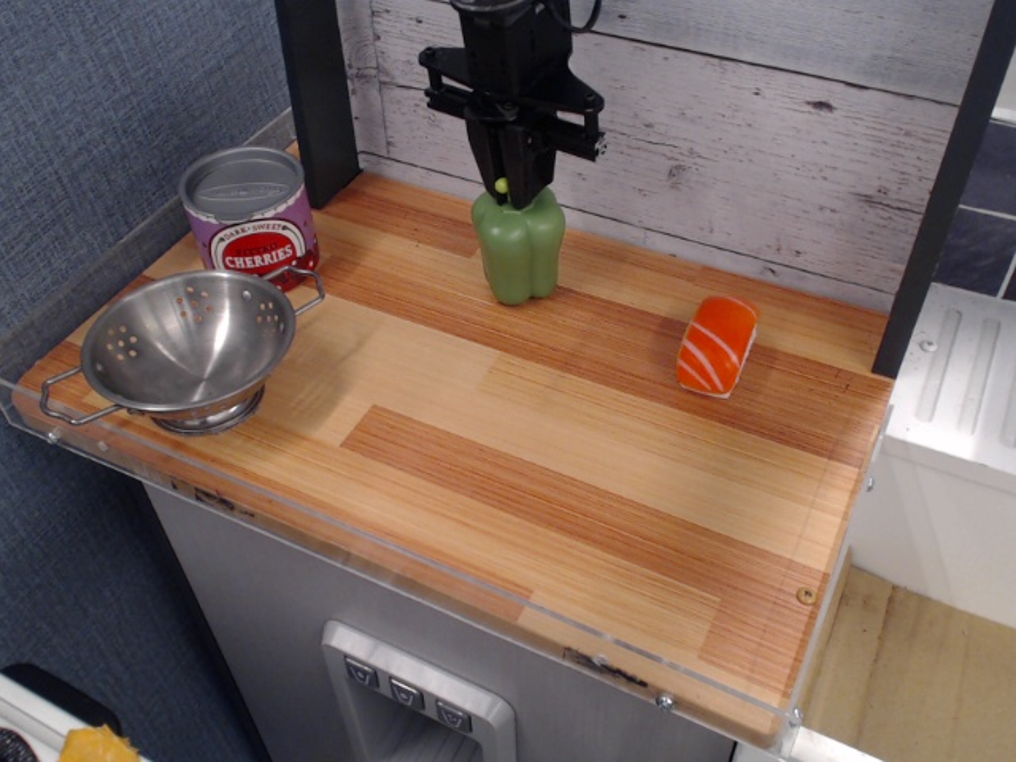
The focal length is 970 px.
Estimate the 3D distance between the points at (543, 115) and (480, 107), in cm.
3.2
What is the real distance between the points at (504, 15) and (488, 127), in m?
0.066
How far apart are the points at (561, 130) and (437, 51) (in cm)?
7.8
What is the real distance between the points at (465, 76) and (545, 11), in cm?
4.8
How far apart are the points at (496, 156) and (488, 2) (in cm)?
8.7
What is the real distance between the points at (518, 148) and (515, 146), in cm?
0.2
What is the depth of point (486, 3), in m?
0.401
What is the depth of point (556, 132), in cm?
44.3
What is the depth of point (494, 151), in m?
0.472
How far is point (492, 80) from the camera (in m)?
0.436
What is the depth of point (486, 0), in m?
0.402
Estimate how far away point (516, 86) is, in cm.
43.1
